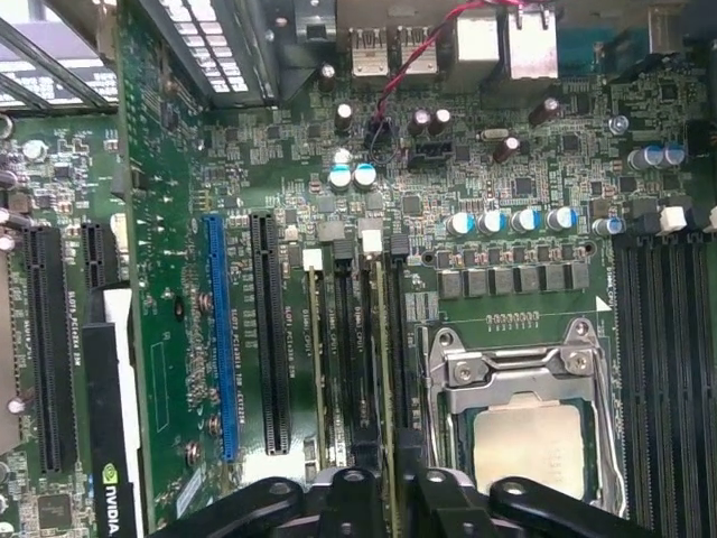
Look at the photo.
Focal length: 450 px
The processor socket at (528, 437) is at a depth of 6.7 in.
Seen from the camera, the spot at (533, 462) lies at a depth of 6.7 in.
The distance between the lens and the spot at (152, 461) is 4.0 in.
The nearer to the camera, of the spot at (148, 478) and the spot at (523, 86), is the spot at (148, 478).
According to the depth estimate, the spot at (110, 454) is 4.0 in from the camera.
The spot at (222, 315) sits 6.4 in from the camera.
